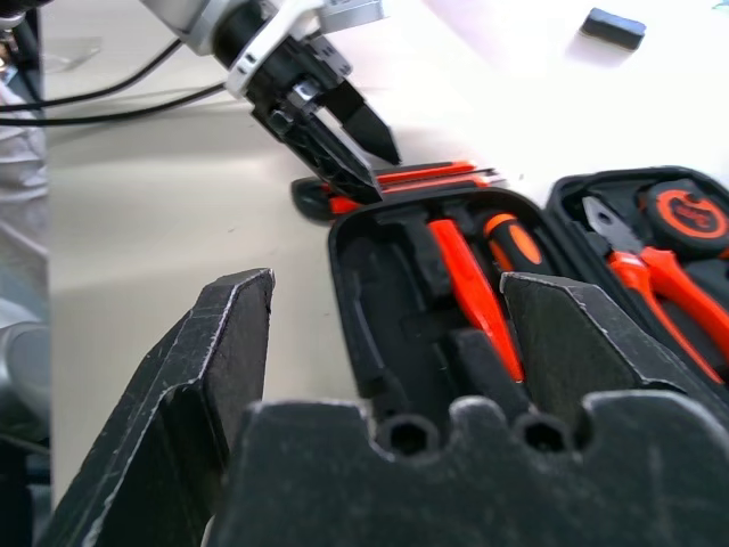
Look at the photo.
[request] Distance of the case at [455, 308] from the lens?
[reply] I'd estimate 0.248 metres.
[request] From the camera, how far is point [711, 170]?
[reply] Maybe 0.324 metres.
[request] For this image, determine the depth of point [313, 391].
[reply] About 0.215 metres.
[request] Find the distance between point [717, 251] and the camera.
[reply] That's 0.264 metres.
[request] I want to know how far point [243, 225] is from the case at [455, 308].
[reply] Roughly 0.140 metres in a straight line.
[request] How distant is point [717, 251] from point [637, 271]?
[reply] Close to 0.062 metres.
